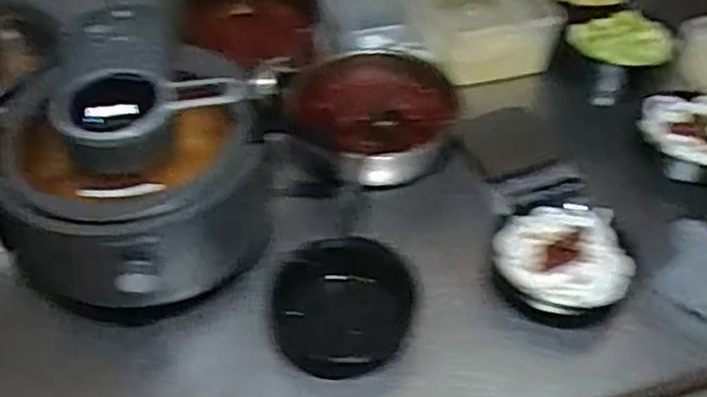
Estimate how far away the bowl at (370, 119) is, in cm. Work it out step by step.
Endpoints: (283, 109), (459, 109)
Real size ≈ 24.9 cm
Size in the image = 459 - 283 = 176 px
Focal length ≈ 720 px
Depth = focal length × real size / size in the image = 720 × 24.9 / 176 = 101.9 cm
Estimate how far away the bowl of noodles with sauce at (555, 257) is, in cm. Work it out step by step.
Endpoints: (492, 266), (636, 267)
Real size ≈ 17.1 cm
Size in the image = √((636 - 492)² + (267 - 266)²) = 144 px
Depth = focal length × real size / size in the image = 720 × 17.1 / 144 = 85.5 cm
